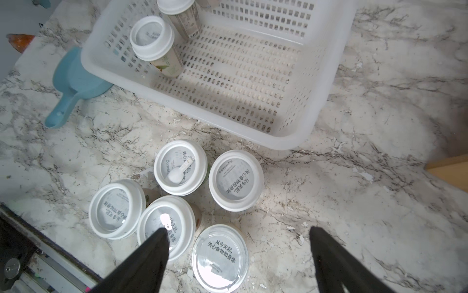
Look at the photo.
**Determine whether the white perforated basket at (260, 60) is positioned to the right of the gripper in the frame. Return JSON.**
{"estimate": true}

**Should you shift left or right to be lined up with the flat-lidded cup at (151, 34)? Return JSON.**
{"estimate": "left"}

**Is the white perforated basket beyond where the jaws end up after a 20 cm advance along their pointing direction? Return JSON.**
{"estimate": true}

